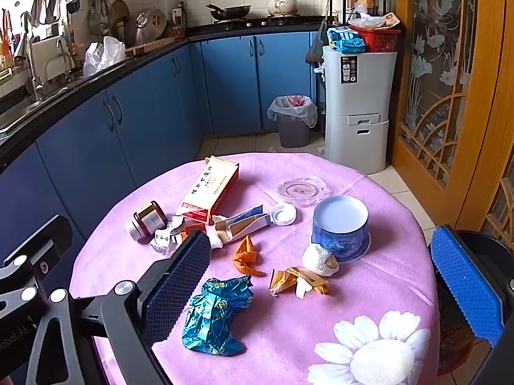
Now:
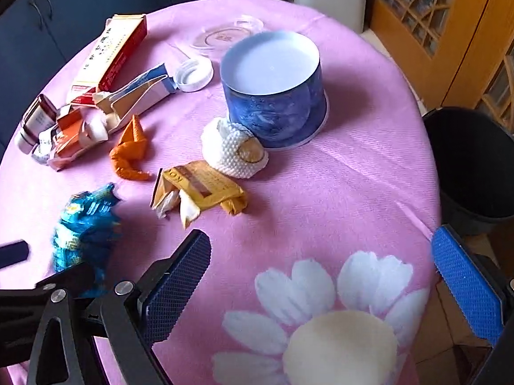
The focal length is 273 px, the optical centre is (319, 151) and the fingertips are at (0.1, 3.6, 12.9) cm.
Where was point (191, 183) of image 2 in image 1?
[303, 275]
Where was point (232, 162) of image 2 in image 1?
[322, 267]
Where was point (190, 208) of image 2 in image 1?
[305, 286]
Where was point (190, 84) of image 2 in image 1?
[281, 221]
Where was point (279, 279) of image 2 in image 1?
[347, 326]
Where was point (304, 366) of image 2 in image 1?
[362, 368]
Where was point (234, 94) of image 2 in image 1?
[324, 231]
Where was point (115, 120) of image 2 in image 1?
[226, 236]
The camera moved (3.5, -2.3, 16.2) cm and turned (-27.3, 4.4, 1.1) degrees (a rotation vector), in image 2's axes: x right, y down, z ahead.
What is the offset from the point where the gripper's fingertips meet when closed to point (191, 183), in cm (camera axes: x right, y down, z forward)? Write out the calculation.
Same point in image 1: (303, 275)
Lens distortion: too large to triangulate
Depth: about 14.4 cm
Right of the camera: about -7.4 cm
Down from the camera: about 1.8 cm
Offset = (right, down, depth) - fingertips = (-7.4, 1.8, 14.4) - (0.1, 3.6, 12.9) = (-7.5, -1.8, 1.5) cm
Between the fingers? no
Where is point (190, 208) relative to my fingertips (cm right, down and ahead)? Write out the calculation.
Same point in image 1: (305, 286)
Lens distortion: too large to triangulate
Depth: about 13.4 cm
Right of the camera: about -7.0 cm
Down from the camera: about 3.1 cm
Offset = (right, down, depth) - fingertips = (-7.0, 3.1, 13.4) - (0.1, 3.6, 12.9) = (-7.1, -0.5, 0.5) cm
Between the fingers? no
